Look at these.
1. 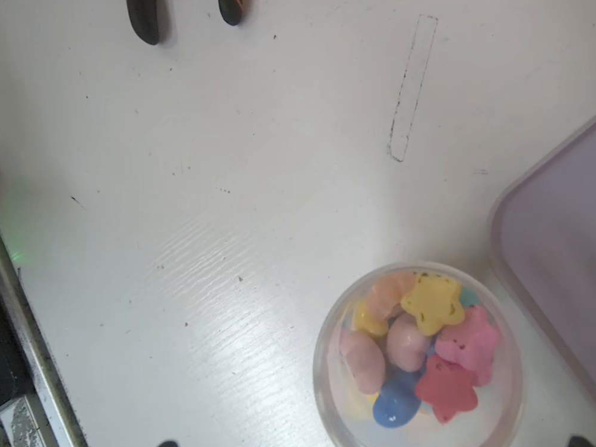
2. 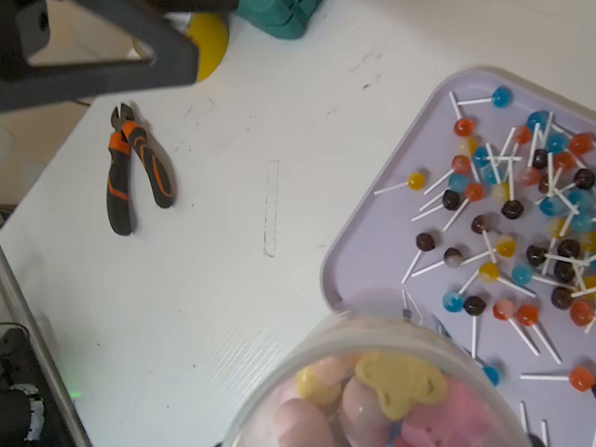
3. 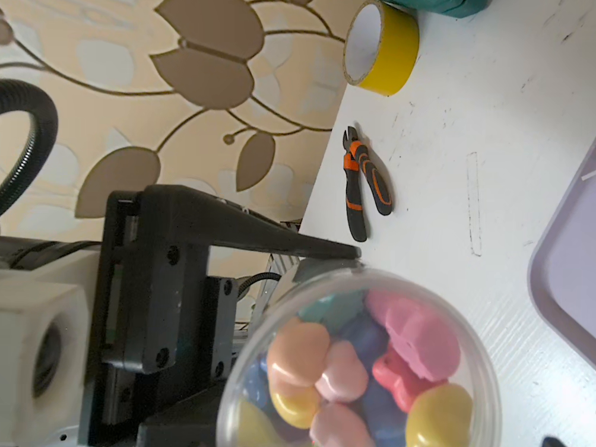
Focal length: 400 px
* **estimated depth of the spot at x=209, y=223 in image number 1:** 10.7 in.
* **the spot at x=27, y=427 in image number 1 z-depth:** 11.3 in.
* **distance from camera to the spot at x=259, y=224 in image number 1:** 10.3 in.
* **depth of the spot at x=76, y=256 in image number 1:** 11.6 in.
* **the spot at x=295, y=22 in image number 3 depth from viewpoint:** 23.4 in.
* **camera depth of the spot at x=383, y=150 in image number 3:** 18.8 in.
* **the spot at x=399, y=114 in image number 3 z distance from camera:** 17.8 in.
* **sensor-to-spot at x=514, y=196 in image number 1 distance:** 8.5 in.
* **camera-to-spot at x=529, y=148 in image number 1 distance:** 8.6 in.
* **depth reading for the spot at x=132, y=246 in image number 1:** 11.2 in.
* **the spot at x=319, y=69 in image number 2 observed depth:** 15.8 in.
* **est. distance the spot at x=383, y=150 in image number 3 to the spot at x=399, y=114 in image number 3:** 1.8 in.
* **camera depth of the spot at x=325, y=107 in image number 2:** 15.2 in.
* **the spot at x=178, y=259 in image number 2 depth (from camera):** 17.0 in.
